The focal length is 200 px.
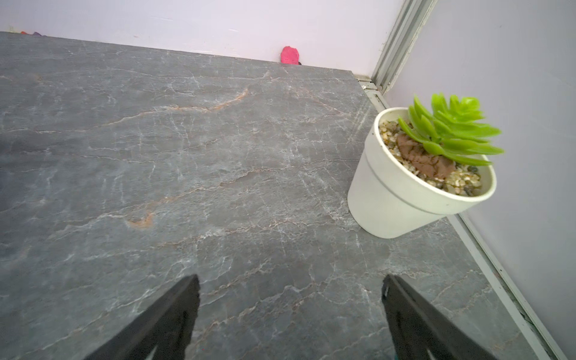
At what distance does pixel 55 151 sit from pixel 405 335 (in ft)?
1.000

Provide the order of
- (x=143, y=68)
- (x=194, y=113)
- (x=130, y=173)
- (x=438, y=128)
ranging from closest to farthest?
(x=438, y=128), (x=130, y=173), (x=194, y=113), (x=143, y=68)

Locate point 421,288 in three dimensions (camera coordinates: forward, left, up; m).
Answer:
(0.175, -0.115, -0.090)

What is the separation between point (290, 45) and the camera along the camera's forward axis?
36.7 centimetres

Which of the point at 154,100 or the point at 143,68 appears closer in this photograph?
the point at 154,100

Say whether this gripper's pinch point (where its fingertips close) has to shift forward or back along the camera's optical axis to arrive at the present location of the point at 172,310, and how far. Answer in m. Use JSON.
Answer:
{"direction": "back", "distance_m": 0.017}

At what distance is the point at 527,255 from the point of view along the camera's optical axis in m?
0.235

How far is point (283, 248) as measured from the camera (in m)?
0.176

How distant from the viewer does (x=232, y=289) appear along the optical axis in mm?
150

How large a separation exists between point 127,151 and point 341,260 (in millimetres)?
235

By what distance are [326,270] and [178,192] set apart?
15.0 cm

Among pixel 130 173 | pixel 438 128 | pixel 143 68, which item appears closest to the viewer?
pixel 438 128

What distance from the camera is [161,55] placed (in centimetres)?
33.8

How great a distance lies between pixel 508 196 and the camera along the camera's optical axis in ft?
0.846

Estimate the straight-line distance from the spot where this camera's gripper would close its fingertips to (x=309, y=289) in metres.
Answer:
0.074

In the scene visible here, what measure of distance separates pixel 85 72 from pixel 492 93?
0.569 m

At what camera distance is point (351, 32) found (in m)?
0.365

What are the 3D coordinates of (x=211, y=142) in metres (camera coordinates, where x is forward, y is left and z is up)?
(0.237, 0.089, 0.038)

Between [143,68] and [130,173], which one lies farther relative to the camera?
[143,68]

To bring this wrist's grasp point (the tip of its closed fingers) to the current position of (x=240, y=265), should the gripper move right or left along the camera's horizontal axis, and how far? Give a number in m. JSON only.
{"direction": "left", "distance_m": 0.043}

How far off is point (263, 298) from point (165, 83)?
0.298 m

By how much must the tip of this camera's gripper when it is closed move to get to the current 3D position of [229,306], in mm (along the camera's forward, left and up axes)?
(50, 47, -35)

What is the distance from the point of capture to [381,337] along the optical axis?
0.486ft

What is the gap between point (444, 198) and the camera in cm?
12.5

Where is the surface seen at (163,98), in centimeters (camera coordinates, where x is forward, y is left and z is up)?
(26.9, 16.7, 9.7)

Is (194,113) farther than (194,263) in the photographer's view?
Yes

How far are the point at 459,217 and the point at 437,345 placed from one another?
0.262 metres
